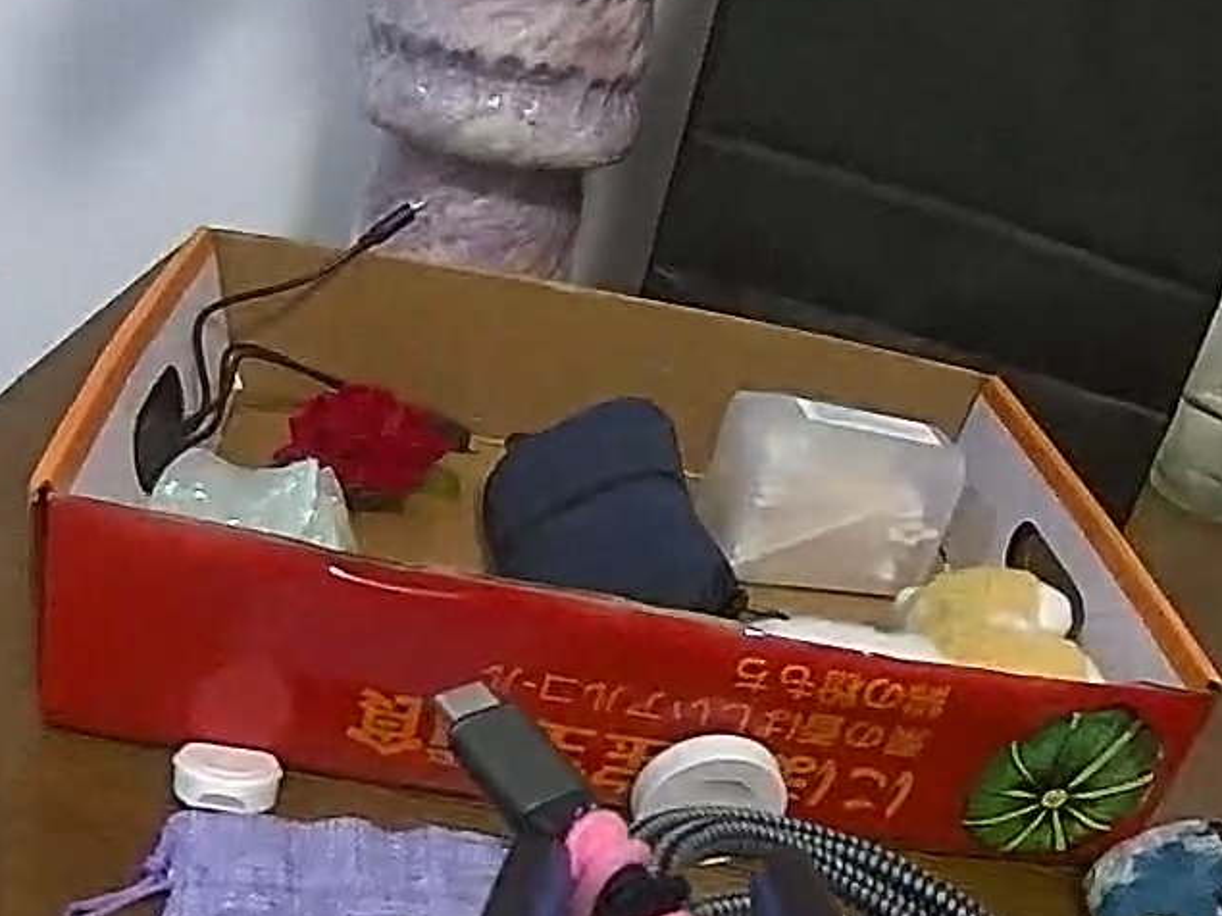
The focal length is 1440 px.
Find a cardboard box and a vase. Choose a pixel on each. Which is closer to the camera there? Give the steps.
Cardboard box: at (170, 626), depth ≈ 34.2 cm
Vase: at (512, 18), depth ≈ 57.0 cm
Depths: 34.2 < 57.0
Answer: cardboard box
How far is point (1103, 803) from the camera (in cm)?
40.4
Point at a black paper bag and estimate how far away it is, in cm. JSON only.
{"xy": [1003, 45], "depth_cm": 58.5}
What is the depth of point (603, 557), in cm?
43.0
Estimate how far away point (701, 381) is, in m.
0.570
